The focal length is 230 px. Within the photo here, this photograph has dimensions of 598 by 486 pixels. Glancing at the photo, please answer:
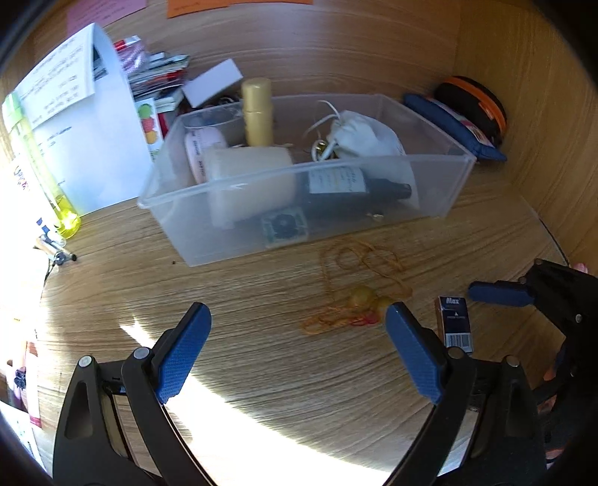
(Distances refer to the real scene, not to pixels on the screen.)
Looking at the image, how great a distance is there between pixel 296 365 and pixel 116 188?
0.274m

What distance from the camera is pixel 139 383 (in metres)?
0.049

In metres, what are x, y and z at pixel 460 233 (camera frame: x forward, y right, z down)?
(0.194, 0.166, -0.008)

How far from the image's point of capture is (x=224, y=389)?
0.112 meters

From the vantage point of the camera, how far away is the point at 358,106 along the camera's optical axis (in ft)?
0.806

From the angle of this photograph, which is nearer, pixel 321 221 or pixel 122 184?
pixel 321 221

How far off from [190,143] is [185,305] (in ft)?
0.458

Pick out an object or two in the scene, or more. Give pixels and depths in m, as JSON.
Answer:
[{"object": "dark glossy bottle", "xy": [359, 187], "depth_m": 0.149}, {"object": "bin", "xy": [430, 180], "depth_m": 0.160}, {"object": "white cloth pouch", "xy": [366, 137], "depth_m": 0.176}]

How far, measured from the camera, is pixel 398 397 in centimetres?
10.7

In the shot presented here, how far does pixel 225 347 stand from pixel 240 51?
359mm

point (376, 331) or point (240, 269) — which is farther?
point (240, 269)

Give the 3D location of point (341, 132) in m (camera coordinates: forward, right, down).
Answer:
(0.182, 0.036, -0.095)

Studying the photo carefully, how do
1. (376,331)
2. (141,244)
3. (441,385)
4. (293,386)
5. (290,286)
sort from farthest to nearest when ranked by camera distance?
(141,244), (290,286), (376,331), (293,386), (441,385)

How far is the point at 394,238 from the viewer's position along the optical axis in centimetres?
18.9

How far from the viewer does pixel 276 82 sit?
0.952ft

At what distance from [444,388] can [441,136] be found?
0.213 metres

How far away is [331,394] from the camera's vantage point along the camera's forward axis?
112 millimetres

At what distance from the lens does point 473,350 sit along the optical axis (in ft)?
0.392
